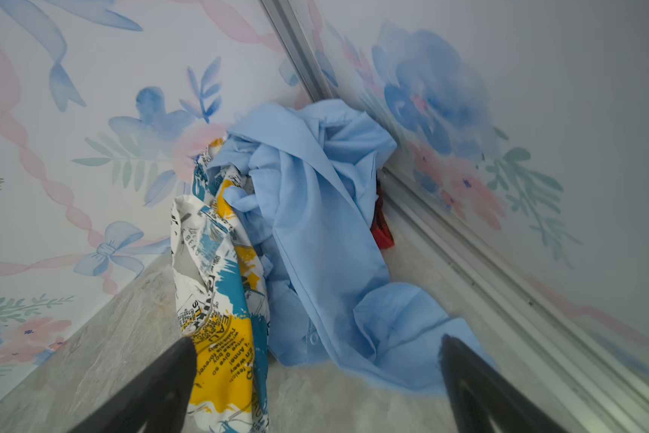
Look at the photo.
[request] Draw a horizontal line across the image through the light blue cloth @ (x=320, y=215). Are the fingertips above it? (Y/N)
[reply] N.
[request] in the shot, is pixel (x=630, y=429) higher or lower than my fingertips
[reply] Lower.
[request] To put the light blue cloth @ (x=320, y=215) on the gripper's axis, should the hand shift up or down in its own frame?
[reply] Down.
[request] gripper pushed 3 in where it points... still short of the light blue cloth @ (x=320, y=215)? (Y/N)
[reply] Y.
